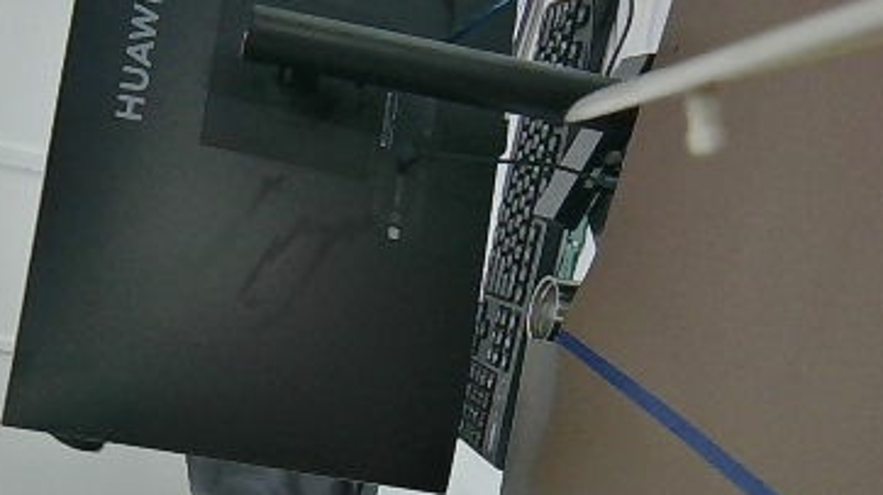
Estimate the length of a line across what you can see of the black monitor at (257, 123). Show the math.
Actual size ≈ 31.0 cm
Endpoints: (60, 92), (493, 161)
Apparent size = √((493 - 60)² + (161 - 92)²) = 438 px
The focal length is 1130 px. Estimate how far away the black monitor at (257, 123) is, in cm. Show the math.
Depth = focal length · actual size / apparent size = 1130 · 31.0 / 438 = 80.0 cm
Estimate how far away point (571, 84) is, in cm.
73.0
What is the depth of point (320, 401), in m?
0.784
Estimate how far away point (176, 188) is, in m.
0.763
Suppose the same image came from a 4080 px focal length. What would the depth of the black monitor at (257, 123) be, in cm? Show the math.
Depth = focal length · actual size / apparent size = 4080 · 31.0 / 438 = 288.8 cm
